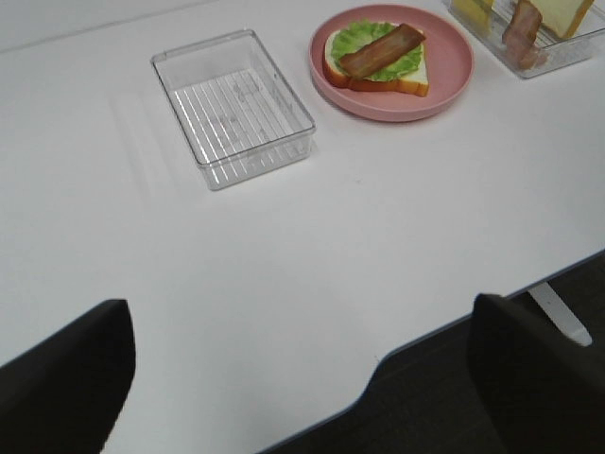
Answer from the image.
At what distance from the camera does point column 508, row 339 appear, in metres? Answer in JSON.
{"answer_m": 0.102}

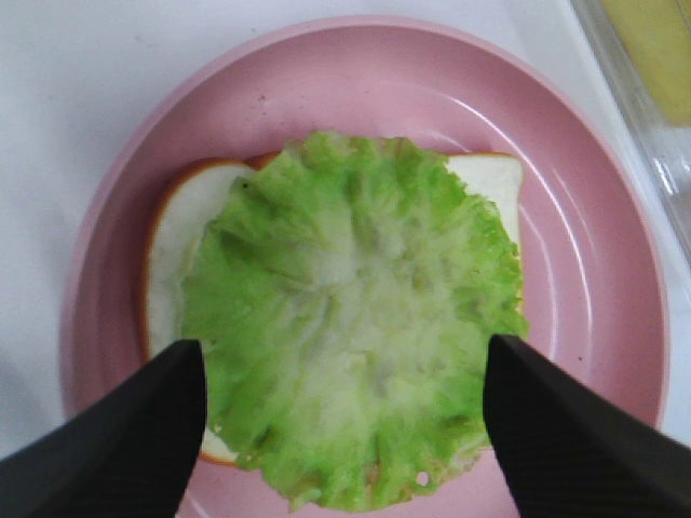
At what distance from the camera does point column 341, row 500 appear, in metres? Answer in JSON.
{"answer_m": 0.160}

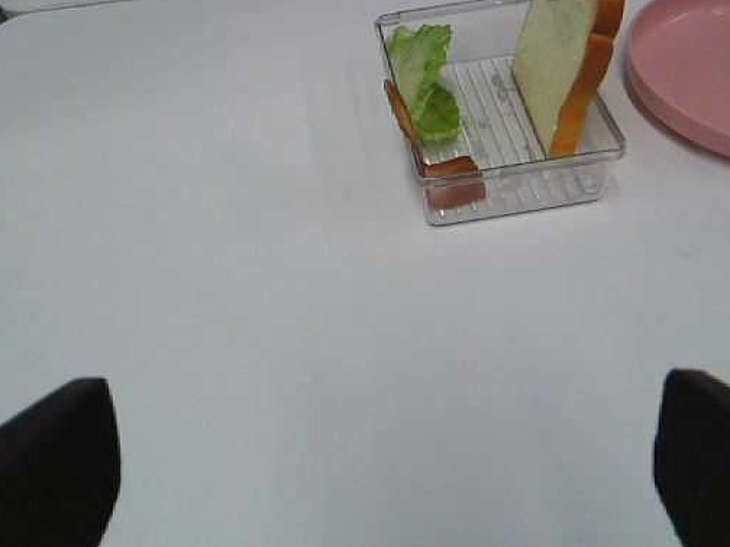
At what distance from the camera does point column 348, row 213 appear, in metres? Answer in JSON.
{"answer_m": 0.488}

